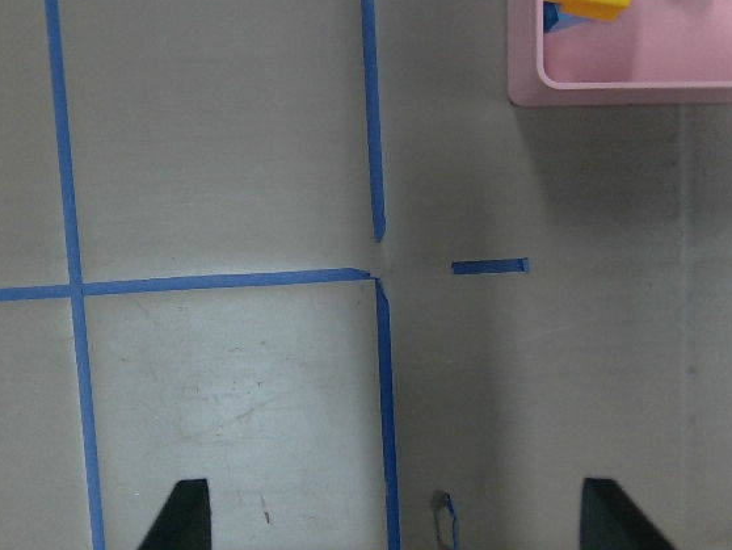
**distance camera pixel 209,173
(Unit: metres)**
Around 0.470 m.

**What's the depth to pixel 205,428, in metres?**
Around 0.487 m.

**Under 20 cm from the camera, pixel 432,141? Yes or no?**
No.

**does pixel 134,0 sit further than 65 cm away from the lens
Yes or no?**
No.

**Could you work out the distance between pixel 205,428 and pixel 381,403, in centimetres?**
Around 14.3 cm.

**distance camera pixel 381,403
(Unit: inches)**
Around 19.2 in.

